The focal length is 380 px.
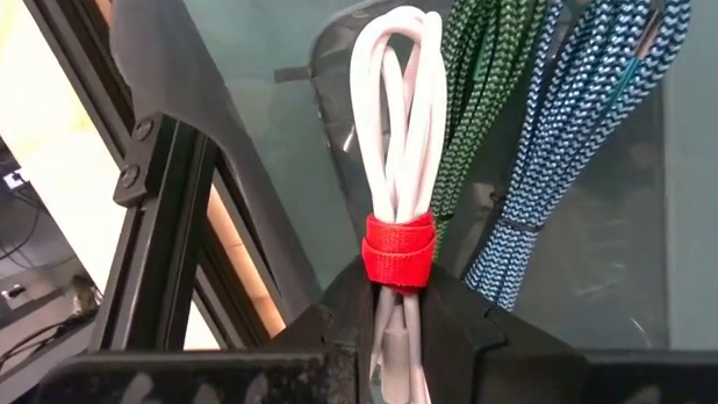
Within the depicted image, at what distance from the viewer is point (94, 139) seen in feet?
0.697

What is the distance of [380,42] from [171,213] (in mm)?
99

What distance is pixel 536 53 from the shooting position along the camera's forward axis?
0.127m

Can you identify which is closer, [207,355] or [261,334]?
[207,355]

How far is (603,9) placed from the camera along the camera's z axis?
0.367 ft

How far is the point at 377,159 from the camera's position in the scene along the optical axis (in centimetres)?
9.1

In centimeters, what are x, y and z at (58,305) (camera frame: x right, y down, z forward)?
(-123.8, 42.9, 152.8)

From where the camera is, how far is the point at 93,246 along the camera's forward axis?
25.3cm

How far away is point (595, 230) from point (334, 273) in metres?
0.122

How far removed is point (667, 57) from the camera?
10.8cm

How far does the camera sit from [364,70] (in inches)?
3.45

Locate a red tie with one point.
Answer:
(399, 251)

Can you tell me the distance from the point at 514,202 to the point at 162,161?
0.132 m

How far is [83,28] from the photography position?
0.179 meters

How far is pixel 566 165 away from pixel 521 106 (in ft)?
0.098

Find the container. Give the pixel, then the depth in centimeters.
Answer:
[331, 63], 15.4 centimeters

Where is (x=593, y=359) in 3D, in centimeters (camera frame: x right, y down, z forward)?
(2.3, 1.5, 3.6)

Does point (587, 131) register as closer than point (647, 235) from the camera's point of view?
Yes
